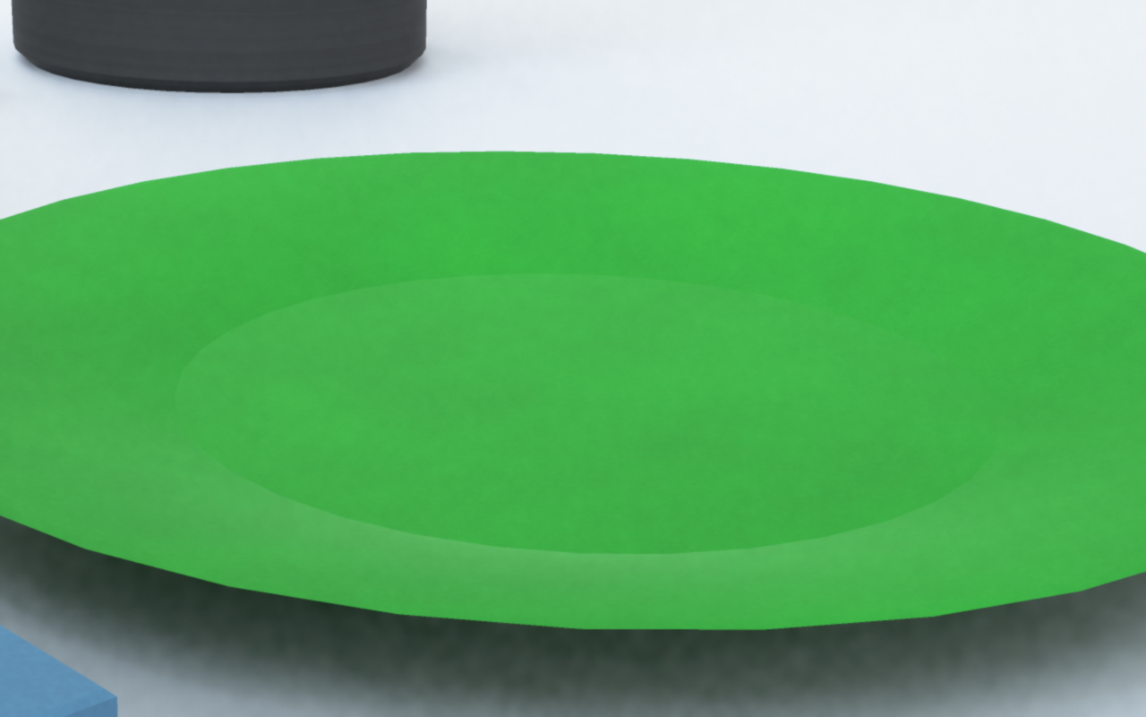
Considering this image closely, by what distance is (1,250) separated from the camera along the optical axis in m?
0.374

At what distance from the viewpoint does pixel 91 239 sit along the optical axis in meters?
0.389

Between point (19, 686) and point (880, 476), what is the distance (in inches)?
6.28

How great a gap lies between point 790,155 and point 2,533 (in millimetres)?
295

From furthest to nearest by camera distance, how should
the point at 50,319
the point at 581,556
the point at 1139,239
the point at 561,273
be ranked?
the point at 1139,239, the point at 561,273, the point at 50,319, the point at 581,556

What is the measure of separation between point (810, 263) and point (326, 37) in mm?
227

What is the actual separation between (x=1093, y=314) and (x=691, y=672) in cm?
14.6

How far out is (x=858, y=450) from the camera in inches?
12.90

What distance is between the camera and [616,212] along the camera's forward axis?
1.426 ft

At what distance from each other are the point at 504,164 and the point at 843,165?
119 millimetres

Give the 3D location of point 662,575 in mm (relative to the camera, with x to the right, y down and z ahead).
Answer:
(11, 27, 262)

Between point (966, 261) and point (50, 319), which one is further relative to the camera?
point (966, 261)

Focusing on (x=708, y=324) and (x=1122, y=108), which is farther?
(x=1122, y=108)

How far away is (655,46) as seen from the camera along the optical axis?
69.1cm

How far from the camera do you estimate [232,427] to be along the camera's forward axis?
32.6 centimetres

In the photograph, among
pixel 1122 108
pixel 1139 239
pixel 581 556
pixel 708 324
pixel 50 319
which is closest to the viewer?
pixel 581 556

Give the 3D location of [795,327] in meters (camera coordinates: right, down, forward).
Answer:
(0.042, -0.006, 0.388)

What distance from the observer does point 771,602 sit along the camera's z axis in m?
0.246

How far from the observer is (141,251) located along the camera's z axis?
0.390 metres

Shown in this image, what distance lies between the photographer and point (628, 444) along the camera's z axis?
0.326 metres

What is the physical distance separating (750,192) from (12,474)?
20.7 centimetres

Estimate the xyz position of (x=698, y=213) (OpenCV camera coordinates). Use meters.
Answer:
(0.026, -0.030, 0.434)
